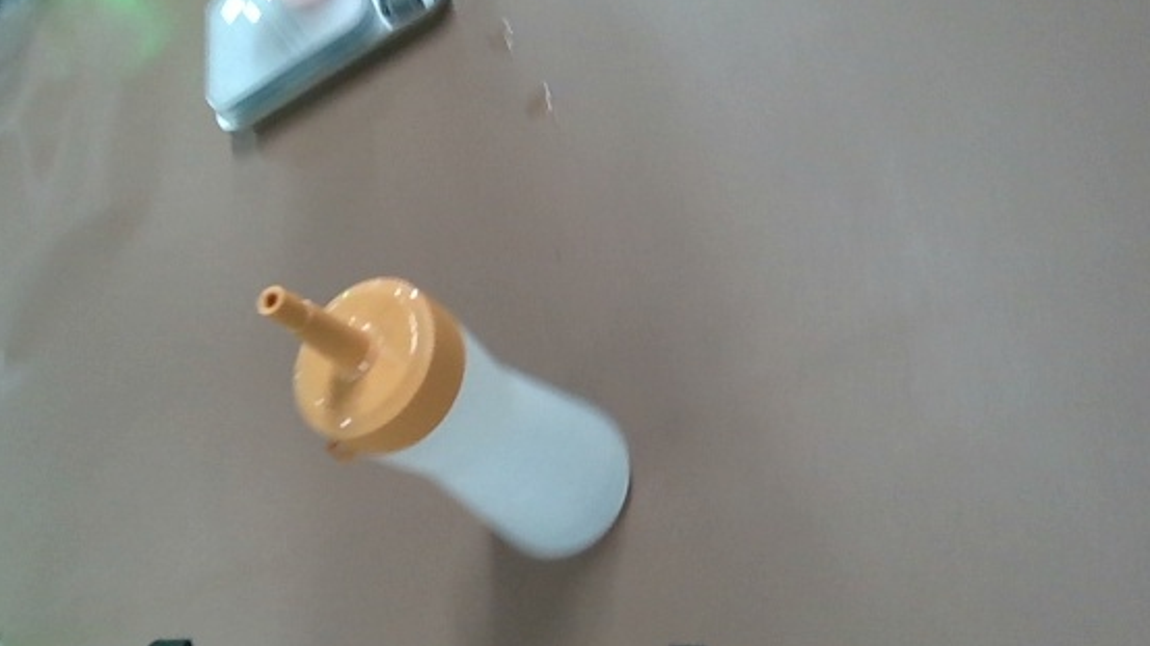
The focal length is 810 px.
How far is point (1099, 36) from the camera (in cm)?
33.5
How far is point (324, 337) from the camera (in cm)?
22.6
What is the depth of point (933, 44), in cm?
36.9
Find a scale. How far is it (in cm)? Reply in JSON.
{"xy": [270, 55], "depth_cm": 58.2}
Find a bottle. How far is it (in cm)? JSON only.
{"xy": [395, 381], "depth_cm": 23.0}
